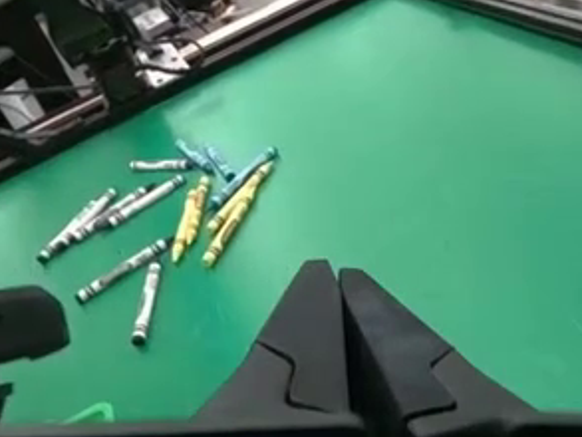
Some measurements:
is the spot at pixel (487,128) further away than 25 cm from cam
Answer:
yes
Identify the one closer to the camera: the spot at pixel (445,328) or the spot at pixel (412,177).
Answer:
the spot at pixel (445,328)
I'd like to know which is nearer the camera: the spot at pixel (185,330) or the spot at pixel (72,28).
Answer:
the spot at pixel (185,330)
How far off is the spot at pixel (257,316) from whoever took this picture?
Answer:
42.1 cm
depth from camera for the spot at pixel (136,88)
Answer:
80.1 cm
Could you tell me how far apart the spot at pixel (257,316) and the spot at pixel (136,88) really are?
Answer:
47.4 cm
